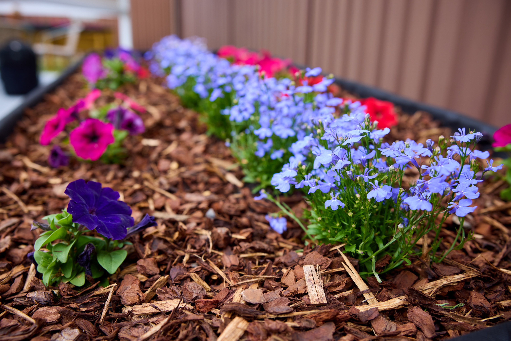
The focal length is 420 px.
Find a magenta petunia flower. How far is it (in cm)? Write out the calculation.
Pixel: (91, 138)
Endpoints: (74, 148), (113, 125)
Apparent size = √((113 - 74)² + (148 - 125)²) = 45 px
Real size ≈ 6.3 cm
Depth = focal length · real size / apparent size = 420 · 6.3 / 45 = 58.8 cm
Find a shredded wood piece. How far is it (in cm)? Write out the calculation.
Pixel: (153, 311)
Endpoints: (122, 310), (189, 304)
Apparent size = √((189 - 122)² + (310 - 304)²) = 67 px
Real size ≈ 6.2 cm
Depth = focal length · real size / apparent size = 420 · 6.2 / 67 = 38.9 cm
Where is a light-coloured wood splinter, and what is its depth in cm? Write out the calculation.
Pixel: (358, 280)
Endpoints: (339, 252), (374, 303)
Apparent size = √((374 - 339)² + (303 - 252)²) = 62 px
Real size ≈ 5.8 cm
Depth = focal length · real size / apparent size = 420 · 5.8 / 62 = 39.3 cm
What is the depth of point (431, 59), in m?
0.837
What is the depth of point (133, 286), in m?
0.412
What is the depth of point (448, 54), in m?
0.795
